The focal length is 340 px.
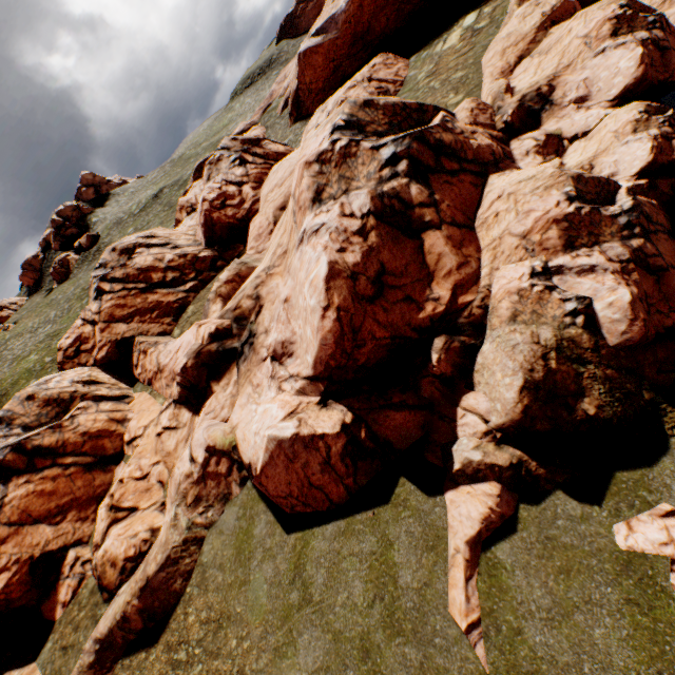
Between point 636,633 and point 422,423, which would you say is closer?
point 636,633

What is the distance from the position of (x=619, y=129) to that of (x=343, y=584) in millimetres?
18693

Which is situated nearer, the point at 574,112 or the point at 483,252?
the point at 483,252

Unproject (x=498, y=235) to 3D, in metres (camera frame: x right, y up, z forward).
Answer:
(5.56, 3.52, 11.66)

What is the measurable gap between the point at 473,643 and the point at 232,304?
18.0 meters

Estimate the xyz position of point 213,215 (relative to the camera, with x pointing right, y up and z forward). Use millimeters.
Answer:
(-11285, 11093, 30734)

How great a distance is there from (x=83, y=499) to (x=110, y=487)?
1.35 metres

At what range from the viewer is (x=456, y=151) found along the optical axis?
14273 millimetres

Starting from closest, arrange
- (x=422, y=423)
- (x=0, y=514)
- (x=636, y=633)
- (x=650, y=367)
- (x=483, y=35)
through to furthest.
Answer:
(x=636, y=633) → (x=650, y=367) → (x=422, y=423) → (x=0, y=514) → (x=483, y=35)

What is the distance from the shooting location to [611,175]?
12508 millimetres

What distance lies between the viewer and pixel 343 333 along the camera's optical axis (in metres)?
11.1

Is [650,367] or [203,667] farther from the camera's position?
[203,667]

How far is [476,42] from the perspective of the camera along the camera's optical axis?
1053 inches

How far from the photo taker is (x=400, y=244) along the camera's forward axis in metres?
12.6

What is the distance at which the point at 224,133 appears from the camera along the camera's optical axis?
62969 mm

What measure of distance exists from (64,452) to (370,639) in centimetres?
2134

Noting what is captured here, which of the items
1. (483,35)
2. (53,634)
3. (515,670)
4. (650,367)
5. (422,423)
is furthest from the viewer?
(483,35)

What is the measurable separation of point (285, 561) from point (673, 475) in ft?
38.0

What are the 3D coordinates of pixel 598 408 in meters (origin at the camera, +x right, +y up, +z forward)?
(6.63, -1.81, 8.58)

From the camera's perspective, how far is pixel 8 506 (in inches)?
731

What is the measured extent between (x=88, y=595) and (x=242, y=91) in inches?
3459

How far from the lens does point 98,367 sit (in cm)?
2866

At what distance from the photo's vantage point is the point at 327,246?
1212 centimetres
